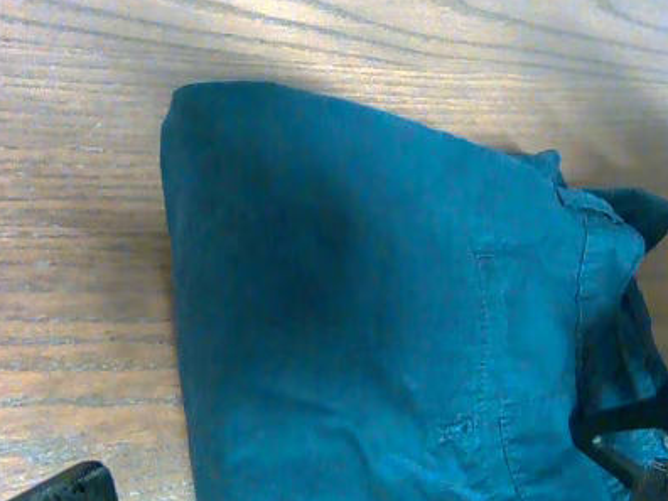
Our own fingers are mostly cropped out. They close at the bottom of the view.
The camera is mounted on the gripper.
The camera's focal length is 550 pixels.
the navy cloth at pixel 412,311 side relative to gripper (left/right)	right
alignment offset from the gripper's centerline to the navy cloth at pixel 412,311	1 inch to the right, 2 inches down
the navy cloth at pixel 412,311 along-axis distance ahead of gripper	7 inches
